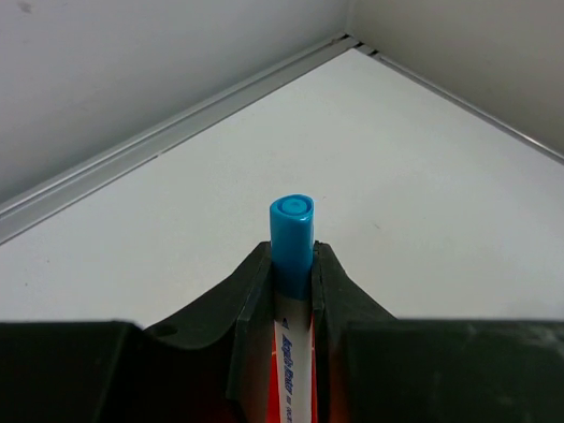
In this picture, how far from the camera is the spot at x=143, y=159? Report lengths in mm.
About 443 mm.
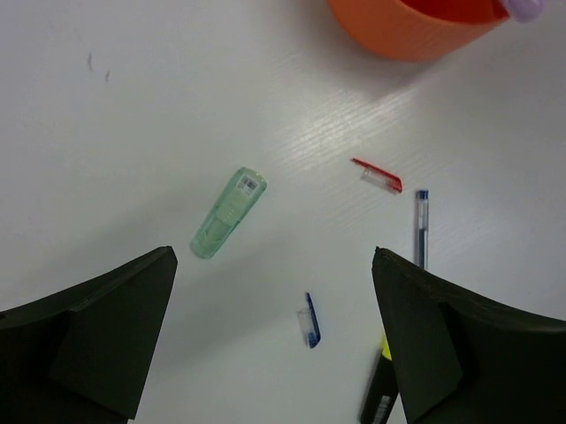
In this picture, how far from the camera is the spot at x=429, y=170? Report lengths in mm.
About 306 mm.
